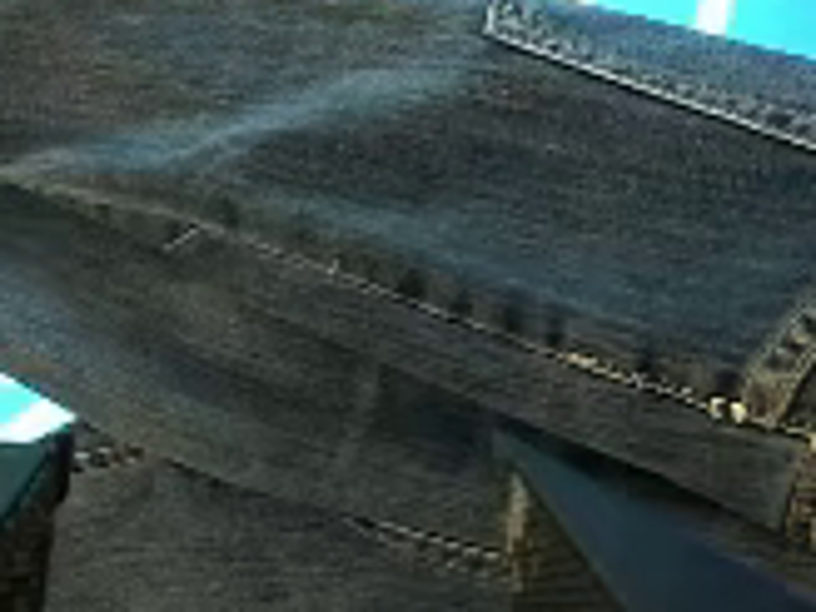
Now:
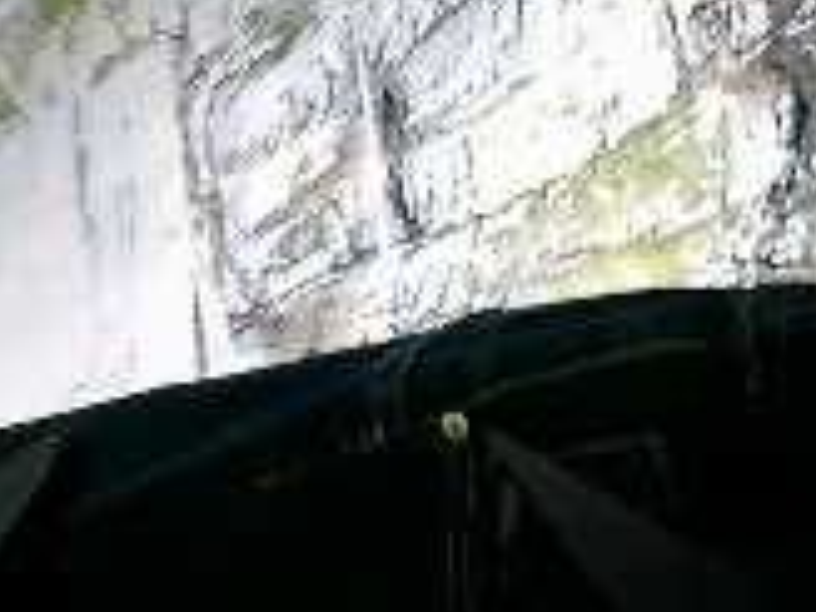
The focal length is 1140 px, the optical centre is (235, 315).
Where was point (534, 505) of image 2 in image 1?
on the gripper
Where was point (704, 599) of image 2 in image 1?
on the gripper
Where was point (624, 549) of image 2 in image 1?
on the gripper
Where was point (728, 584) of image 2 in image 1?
on the gripper
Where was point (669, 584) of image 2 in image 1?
on the gripper
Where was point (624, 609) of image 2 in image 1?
on the gripper
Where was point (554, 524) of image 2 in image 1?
on the gripper
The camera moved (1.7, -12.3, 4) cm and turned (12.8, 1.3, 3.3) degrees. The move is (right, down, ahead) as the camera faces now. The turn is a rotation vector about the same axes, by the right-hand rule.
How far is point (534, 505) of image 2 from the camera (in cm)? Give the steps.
Same point in image 1: it moves with the camera, so can't triangulate
Depth: about 17.3 cm
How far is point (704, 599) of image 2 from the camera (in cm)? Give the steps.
Same point in image 1: it moves with the camera, so can't triangulate
Depth: about 13.7 cm
